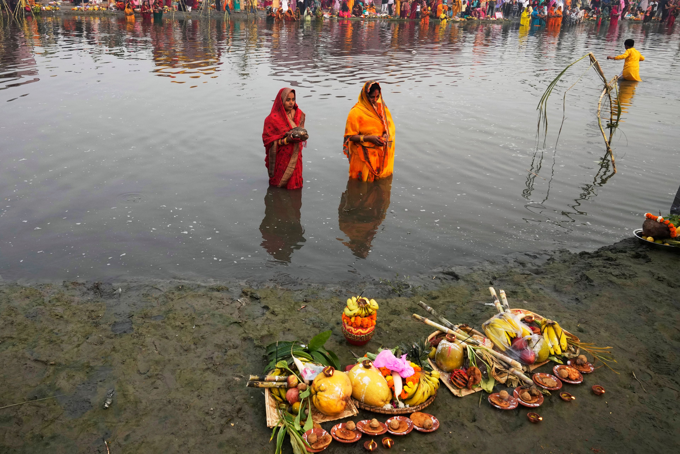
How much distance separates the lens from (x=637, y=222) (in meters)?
6.51

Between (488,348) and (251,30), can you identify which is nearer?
(488,348)

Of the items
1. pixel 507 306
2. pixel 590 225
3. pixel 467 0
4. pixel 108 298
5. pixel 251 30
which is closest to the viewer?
pixel 507 306

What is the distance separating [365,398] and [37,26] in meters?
31.6

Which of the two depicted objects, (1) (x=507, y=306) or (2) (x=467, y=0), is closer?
(1) (x=507, y=306)

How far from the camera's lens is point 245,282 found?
5012mm

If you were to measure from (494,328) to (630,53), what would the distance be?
48.2 ft

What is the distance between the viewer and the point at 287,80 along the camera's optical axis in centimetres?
1477

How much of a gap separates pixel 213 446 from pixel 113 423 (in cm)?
73

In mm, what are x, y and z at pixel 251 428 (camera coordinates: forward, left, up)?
(3129, 600, -1363)

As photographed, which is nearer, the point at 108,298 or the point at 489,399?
the point at 489,399

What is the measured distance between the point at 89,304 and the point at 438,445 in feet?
11.3

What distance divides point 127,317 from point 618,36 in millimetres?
35866

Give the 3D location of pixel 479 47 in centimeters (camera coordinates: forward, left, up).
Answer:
(2525, -762, 982)

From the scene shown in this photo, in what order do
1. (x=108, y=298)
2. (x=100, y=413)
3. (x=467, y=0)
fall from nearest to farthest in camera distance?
(x=100, y=413) → (x=108, y=298) → (x=467, y=0)

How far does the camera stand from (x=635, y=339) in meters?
3.97

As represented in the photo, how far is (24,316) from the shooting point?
13.8ft

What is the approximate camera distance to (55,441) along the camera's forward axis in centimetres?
299

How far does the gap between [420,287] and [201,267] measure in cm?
247

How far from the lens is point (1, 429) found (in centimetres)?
304

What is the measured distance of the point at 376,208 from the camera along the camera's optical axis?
6902mm

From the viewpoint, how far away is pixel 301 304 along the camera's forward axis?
4.52m

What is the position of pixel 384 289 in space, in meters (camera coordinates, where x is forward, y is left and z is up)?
(4.88, -0.47, -0.66)
